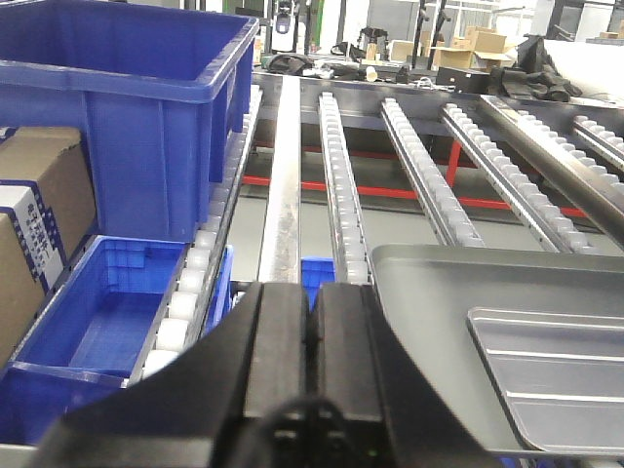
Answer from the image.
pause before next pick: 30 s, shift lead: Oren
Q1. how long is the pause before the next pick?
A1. The pause before the next pick is 30 s.

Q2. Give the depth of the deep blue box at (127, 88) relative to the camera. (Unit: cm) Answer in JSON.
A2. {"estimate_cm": 40.2}

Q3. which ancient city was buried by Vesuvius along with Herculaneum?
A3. Pompeii

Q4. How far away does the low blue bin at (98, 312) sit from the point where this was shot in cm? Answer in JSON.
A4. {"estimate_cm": 131.5}

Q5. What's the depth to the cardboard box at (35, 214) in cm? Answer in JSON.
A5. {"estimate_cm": 35.4}

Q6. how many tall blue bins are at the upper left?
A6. just one

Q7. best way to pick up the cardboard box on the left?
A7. Support it from underneath and don't squeeze the sides hard enough to crush them.

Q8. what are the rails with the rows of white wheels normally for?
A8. sliding bins or boxes along

